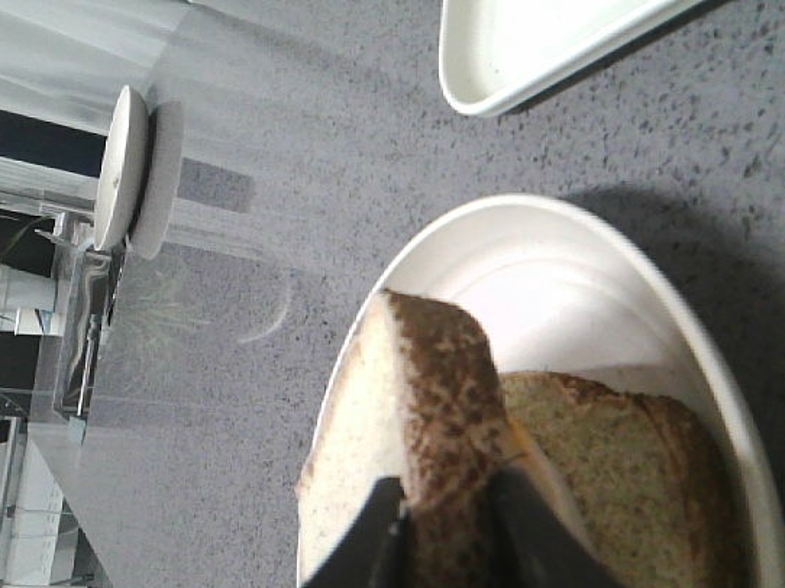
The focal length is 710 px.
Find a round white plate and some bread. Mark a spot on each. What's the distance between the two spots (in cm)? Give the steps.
Round white plate: at (115, 209), depth ~ 87.0 cm
Bread: at (642, 469), depth ~ 13.2 cm
Offset across the image ~ 46.7 cm
Depth offset = 87.0 - 13.2 = 73.8 cm
Straight-line distance = sqrt(offset across the image**2 + depth offset**2) = sqrt(46.7**2 + 73.8**2) = 87.3 cm
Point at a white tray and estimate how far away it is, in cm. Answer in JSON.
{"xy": [507, 49], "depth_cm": 22.8}
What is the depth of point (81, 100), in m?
1.080
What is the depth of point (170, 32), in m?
0.847
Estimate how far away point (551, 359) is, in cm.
18.6
